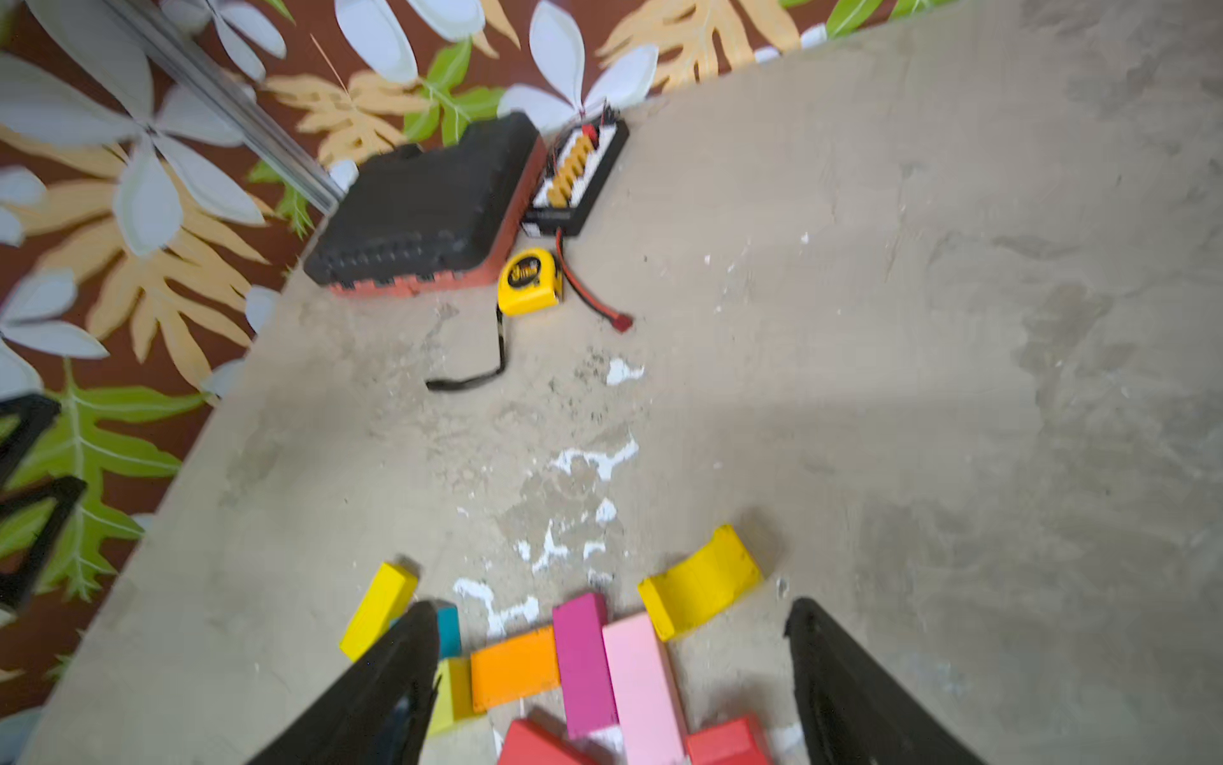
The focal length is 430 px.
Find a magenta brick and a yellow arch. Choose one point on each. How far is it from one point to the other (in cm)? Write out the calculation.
Magenta brick: at (581, 662), depth ≈ 23.6 cm
Yellow arch: at (701, 587), depth ≈ 23.2 cm
Offset across the image ≈ 7.6 cm
Depth offset = 23.6 − 23.2 = 0.4 cm
Straight-line distance = √(offset across the image² + depth offset²) = √(7.6² + 0.4²) = 7.6 cm
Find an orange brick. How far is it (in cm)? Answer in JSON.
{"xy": [516, 665], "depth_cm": 24.8}
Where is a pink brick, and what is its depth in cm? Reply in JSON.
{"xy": [642, 689], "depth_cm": 22.0}
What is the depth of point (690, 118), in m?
0.432
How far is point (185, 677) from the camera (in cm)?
36.3
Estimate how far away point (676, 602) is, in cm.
22.6
